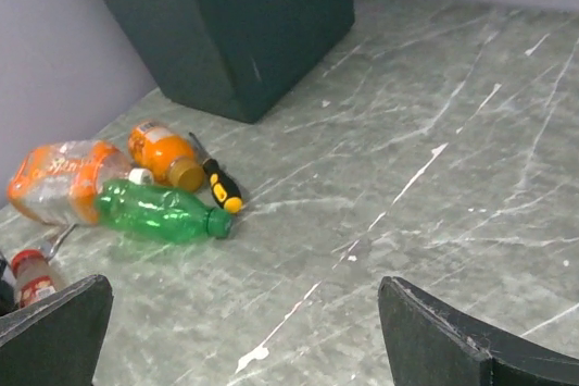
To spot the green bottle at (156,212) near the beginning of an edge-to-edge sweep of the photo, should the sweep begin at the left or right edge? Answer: left
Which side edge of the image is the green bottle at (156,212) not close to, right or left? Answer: right
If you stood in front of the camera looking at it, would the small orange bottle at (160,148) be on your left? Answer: no
